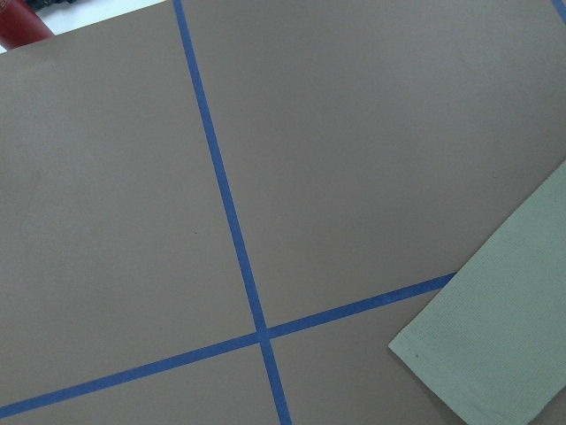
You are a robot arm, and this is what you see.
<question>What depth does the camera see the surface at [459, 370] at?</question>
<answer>35.9 centimeters</answer>
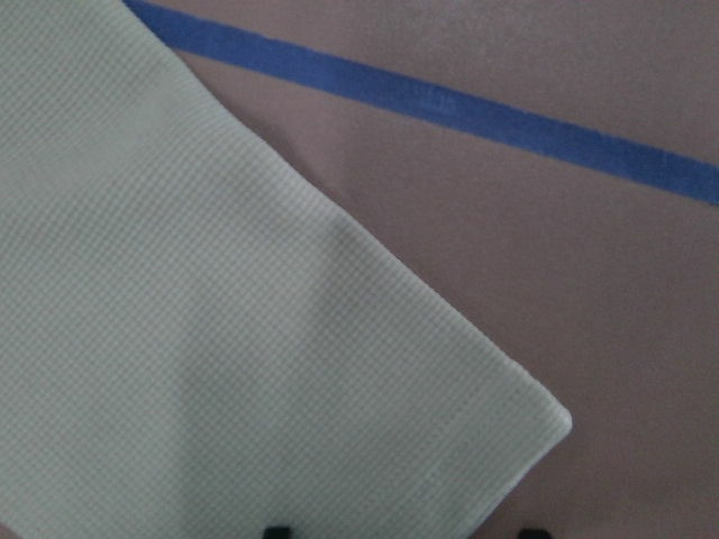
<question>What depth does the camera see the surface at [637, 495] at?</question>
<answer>14.0 centimeters</answer>
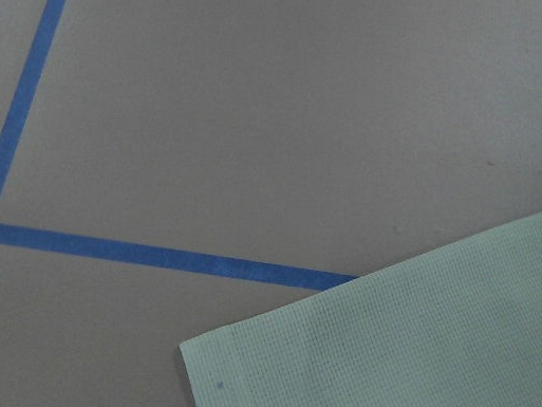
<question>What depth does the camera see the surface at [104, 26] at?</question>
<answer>28.1 centimeters</answer>
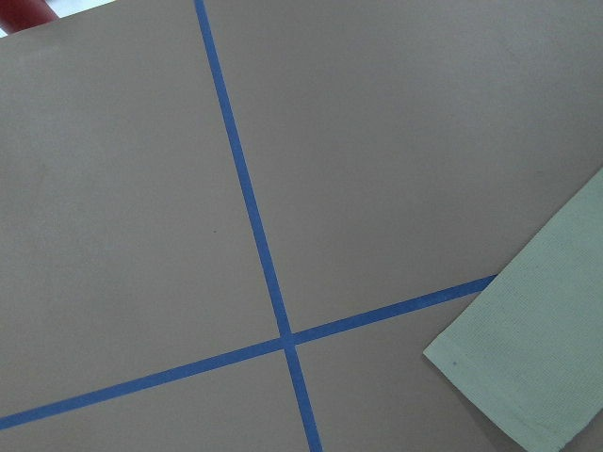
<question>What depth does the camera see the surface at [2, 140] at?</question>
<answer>45.0 centimeters</answer>
